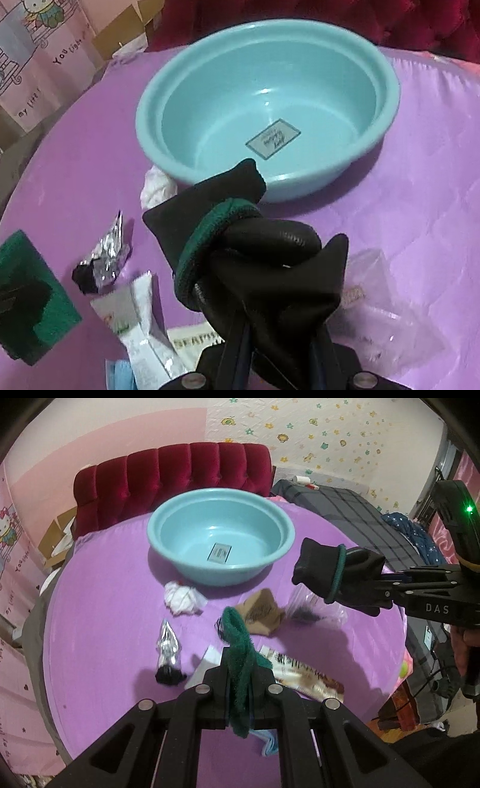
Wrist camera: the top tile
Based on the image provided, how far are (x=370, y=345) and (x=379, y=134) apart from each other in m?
0.178

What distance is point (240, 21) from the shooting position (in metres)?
1.013

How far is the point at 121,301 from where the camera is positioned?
0.929 feet

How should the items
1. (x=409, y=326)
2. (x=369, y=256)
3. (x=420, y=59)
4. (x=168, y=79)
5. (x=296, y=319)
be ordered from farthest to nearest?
(x=420, y=59)
(x=168, y=79)
(x=369, y=256)
(x=409, y=326)
(x=296, y=319)

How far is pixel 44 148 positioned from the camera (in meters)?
0.487

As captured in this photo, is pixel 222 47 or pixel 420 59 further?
pixel 420 59

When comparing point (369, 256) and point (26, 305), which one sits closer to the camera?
point (26, 305)

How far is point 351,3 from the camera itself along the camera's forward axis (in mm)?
853

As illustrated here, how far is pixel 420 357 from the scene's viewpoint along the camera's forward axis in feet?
0.690

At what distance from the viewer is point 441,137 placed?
330mm

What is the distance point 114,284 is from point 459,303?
0.356m

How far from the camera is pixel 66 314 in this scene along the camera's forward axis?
16.9cm

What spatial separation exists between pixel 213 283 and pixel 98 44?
1.300m

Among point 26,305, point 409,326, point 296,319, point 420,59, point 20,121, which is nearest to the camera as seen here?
point 296,319

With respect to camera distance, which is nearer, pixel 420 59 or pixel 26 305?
pixel 26 305

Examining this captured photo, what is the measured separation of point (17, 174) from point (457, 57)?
48.27 inches

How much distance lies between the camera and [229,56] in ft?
1.305

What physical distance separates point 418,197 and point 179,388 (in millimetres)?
307

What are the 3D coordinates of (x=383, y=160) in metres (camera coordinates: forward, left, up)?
(0.332, -0.161, 0.043)

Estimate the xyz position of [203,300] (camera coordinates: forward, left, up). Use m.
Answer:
(0.128, 0.016, -0.044)

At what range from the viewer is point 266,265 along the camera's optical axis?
114 mm

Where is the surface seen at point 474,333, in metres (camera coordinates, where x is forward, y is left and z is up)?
(0.205, -0.208, -0.118)

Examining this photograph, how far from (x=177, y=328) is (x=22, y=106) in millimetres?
1250
